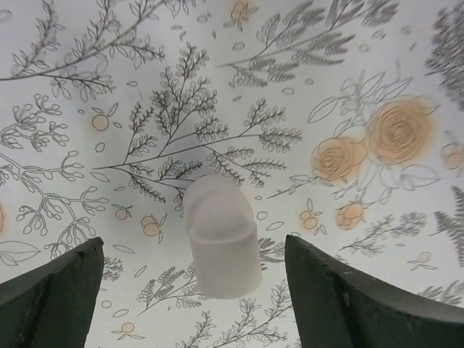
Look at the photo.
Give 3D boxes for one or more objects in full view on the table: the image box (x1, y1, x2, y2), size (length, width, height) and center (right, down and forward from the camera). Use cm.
white plastic bottle: [184, 175, 262, 299]; [4.7, 3.1, 5.7]; [-0.7, 2.9, 17.5] cm

